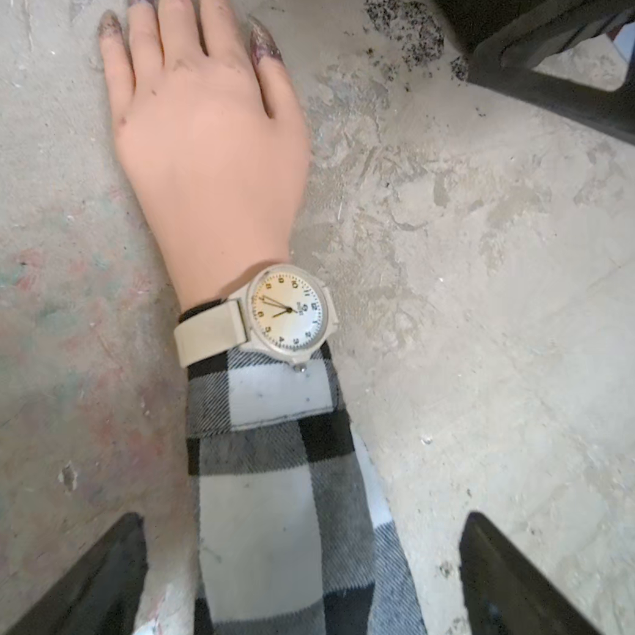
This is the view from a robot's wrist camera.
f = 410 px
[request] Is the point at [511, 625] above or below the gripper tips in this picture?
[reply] below
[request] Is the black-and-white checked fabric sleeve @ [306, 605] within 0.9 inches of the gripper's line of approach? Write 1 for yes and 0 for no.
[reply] 0
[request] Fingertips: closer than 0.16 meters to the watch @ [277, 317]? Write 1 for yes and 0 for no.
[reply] 1
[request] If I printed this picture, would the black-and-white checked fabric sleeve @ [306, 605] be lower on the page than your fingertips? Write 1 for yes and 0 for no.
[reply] 1
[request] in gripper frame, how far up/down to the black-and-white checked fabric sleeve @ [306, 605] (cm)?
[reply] down: 4.7 centimeters
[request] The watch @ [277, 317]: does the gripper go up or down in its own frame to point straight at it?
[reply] up
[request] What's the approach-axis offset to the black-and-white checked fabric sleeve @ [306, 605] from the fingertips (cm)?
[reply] 1.2 centimeters
